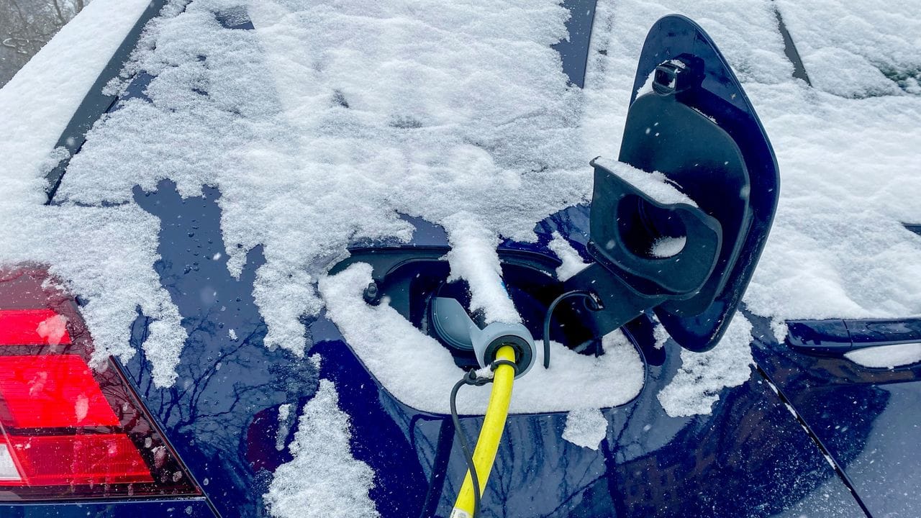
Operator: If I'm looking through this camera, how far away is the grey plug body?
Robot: about 20.6 inches
